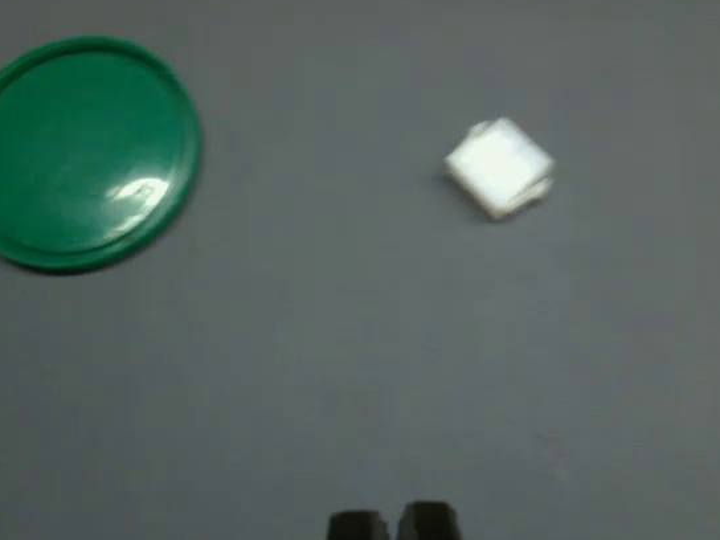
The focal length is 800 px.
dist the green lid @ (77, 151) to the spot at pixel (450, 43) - 5.5 in.
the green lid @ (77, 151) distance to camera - 11.3 in.
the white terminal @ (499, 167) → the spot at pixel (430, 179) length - 1.0 in.
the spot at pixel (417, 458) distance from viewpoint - 9.7 in.
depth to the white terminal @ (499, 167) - 10.3 in.
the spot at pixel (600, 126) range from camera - 10.9 in.
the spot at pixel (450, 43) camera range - 11.5 in.
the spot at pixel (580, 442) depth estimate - 9.5 in.
